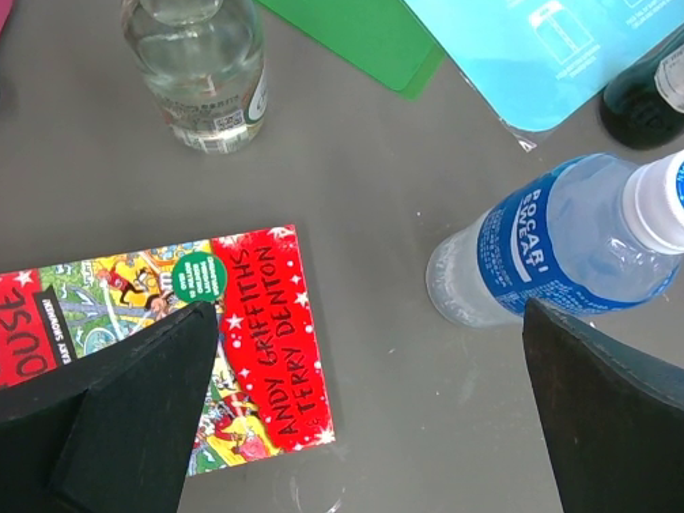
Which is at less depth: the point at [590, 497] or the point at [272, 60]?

The point at [590, 497]

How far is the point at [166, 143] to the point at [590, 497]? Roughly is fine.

32 cm

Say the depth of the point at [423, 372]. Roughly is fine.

34 cm

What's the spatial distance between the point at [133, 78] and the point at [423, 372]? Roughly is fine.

27 cm

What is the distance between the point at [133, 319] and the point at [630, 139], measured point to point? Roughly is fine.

36 cm

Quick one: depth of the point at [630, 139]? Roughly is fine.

38 cm

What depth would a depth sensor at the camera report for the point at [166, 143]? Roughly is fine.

35 cm

